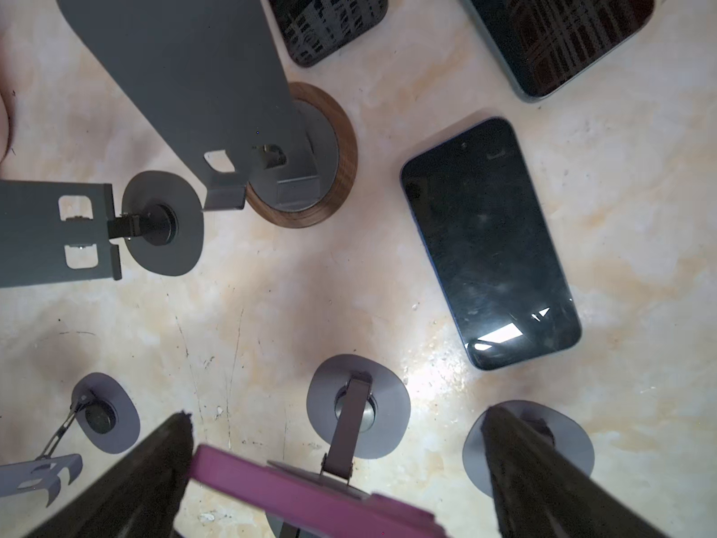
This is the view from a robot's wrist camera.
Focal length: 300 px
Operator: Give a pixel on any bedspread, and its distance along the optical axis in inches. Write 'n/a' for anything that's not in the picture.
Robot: n/a
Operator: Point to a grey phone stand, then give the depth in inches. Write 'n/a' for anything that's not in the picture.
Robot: (388, 396), 9.4 in
